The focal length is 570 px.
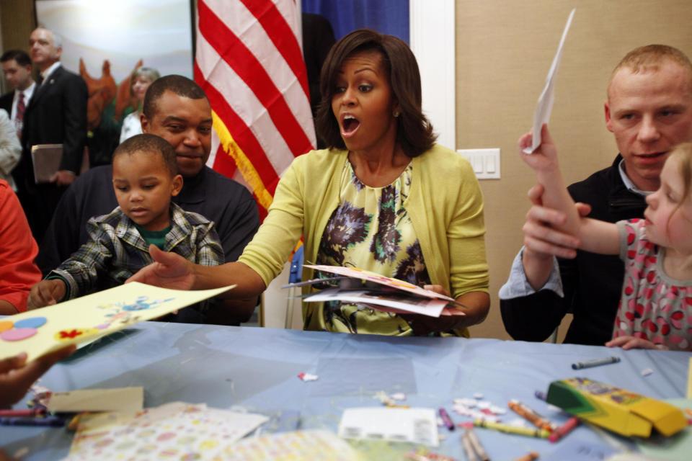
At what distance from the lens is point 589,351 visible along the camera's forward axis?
1252 millimetres

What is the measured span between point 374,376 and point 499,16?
2280 millimetres

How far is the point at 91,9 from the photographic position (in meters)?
4.67

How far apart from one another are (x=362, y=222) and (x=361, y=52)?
567 mm

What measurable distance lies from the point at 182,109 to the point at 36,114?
3143 mm

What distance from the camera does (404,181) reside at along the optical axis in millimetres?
1871

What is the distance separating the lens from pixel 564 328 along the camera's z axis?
289cm

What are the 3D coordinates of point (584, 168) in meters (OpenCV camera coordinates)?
(1.19, -0.31, 2.81)

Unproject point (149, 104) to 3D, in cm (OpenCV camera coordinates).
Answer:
(-79, -50, 227)

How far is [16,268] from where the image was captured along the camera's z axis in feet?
5.96

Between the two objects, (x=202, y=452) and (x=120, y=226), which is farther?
(x=120, y=226)

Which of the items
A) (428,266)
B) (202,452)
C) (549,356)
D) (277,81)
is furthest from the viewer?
(277,81)

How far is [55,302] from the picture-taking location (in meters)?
1.61

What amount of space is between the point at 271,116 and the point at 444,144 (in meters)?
0.88

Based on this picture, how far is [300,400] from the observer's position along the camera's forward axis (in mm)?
1005

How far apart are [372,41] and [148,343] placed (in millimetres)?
1176

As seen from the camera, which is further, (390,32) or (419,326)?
(390,32)

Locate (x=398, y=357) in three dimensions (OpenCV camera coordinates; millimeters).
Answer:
(113, 275, 1222)

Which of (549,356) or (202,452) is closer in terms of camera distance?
(202,452)

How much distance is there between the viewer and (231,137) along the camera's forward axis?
2.75 m

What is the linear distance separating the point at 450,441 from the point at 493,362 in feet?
1.19

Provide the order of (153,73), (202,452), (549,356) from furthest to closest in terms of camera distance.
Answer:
(153,73)
(549,356)
(202,452)

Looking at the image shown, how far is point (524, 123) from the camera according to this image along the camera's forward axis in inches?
111
